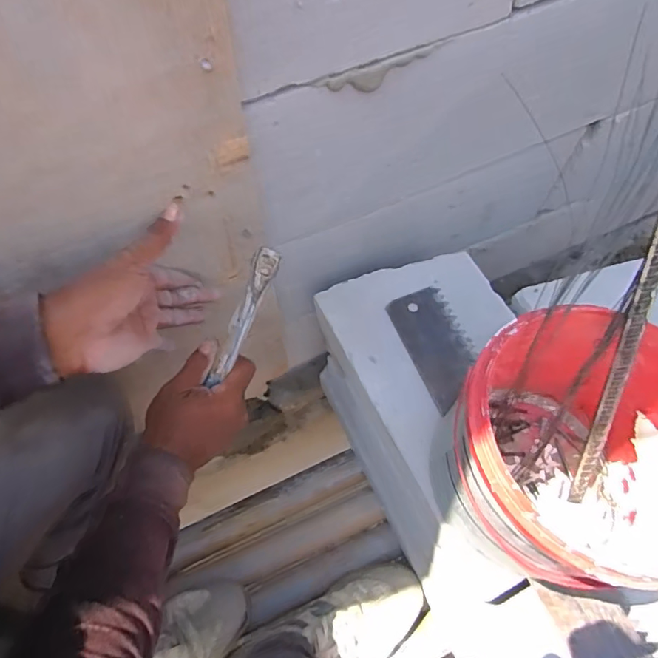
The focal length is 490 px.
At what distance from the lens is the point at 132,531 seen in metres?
0.40

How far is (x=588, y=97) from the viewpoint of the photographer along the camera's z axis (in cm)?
53.8

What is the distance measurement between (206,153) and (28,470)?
31.9 cm

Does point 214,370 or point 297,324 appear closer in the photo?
point 214,370

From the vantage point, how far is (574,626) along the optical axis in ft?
1.45

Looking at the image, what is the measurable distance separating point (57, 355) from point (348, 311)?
0.32m

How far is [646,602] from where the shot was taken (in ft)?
1.49

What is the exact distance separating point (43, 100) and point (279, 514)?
26.21 inches

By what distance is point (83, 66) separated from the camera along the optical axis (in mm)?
270

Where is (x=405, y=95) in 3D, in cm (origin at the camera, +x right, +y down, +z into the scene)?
(6.6, -20.5, 41.2)

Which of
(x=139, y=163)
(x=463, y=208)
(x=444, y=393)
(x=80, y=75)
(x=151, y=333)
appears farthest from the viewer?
(x=463, y=208)

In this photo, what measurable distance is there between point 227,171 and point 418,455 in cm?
32.5

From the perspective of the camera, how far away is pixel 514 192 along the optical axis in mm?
659

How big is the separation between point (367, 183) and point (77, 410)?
0.36 meters

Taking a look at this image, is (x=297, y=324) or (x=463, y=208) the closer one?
(x=463, y=208)

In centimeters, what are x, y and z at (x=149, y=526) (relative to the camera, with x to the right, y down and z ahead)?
(-14.3, 15.5, 40.3)

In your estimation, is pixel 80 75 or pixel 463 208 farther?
pixel 463 208

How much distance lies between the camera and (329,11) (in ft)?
1.03

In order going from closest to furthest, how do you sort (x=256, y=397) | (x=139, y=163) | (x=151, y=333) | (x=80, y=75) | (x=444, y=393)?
(x=80, y=75) < (x=139, y=163) < (x=151, y=333) < (x=444, y=393) < (x=256, y=397)

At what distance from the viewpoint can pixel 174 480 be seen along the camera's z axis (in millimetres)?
429

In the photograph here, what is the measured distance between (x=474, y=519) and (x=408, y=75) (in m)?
0.37

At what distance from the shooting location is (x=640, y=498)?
45.8cm

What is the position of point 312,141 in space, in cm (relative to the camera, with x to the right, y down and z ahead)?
(-1.5, -16.5, 41.4)
